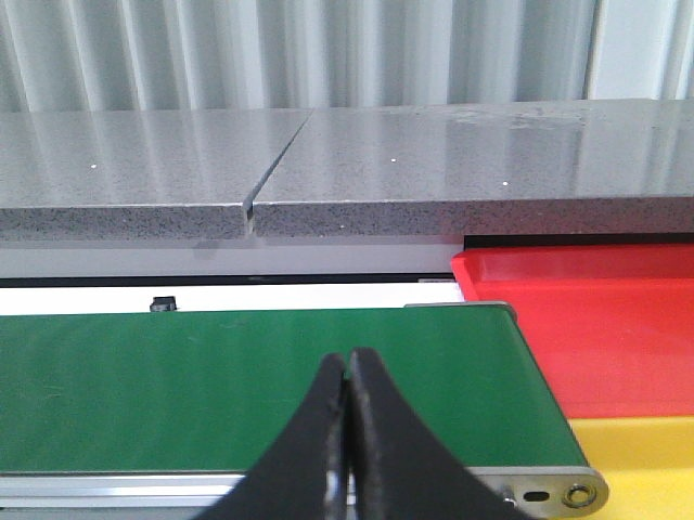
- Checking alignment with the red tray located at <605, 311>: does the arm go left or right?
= right
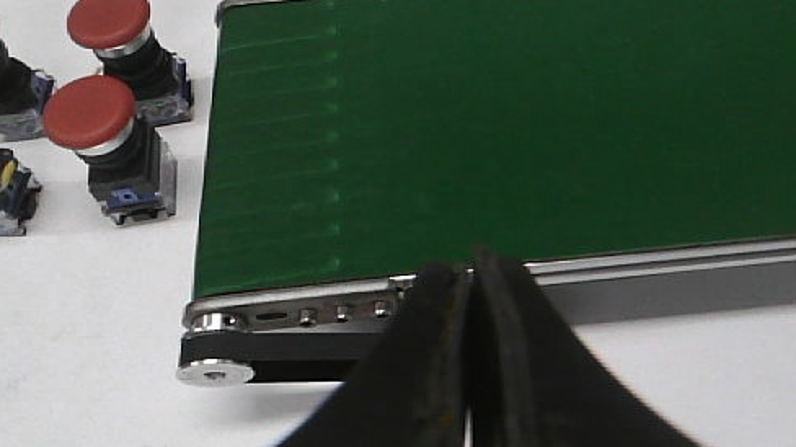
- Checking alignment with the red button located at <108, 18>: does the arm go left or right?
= left
